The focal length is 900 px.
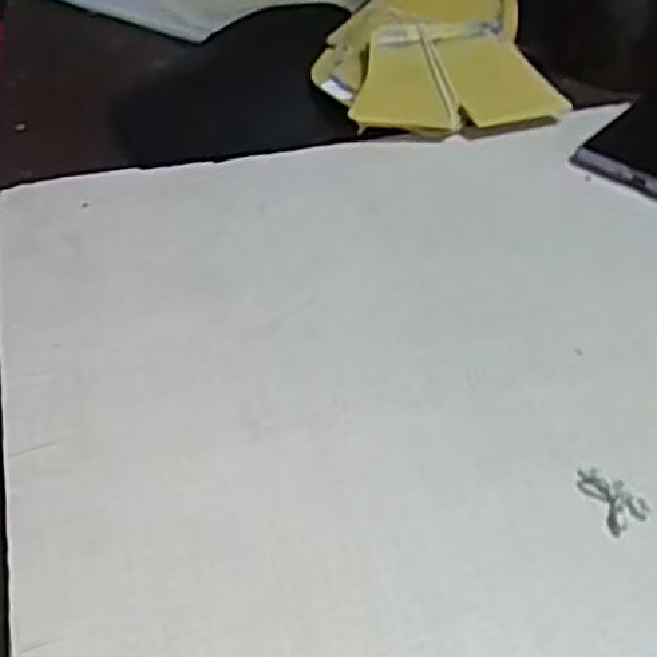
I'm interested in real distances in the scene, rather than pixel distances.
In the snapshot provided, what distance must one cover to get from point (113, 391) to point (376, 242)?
0.144 meters

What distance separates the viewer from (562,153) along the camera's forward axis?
18.80 inches

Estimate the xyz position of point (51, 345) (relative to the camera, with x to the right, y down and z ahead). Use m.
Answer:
(-0.117, 0.007, 0.377)

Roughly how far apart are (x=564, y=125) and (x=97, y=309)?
269 millimetres

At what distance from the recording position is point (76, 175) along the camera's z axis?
0.457 m

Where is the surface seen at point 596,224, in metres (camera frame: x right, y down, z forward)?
(0.130, -0.051, 0.442)

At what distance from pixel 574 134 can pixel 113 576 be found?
1.094 ft

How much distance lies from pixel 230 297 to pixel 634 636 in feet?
0.688

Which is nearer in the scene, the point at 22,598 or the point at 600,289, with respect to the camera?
the point at 22,598

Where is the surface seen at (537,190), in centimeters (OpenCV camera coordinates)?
(10.5, -6.9, 45.9)

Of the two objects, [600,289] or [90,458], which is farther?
[600,289]

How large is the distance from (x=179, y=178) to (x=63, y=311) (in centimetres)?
10.5

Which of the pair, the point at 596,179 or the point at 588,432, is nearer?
the point at 588,432

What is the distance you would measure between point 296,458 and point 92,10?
397 millimetres

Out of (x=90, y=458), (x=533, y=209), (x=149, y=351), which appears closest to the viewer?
(x=90, y=458)

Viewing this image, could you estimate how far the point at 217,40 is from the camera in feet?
1.788

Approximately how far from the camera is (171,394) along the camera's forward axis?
35.9 centimetres

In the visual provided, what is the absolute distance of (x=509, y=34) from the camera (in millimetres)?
506

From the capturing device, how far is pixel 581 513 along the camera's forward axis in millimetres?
326

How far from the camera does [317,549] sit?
0.314m

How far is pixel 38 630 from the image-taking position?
0.936ft

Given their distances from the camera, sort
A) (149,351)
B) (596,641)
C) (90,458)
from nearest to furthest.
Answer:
(596,641) < (90,458) < (149,351)

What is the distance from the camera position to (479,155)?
18.95 inches
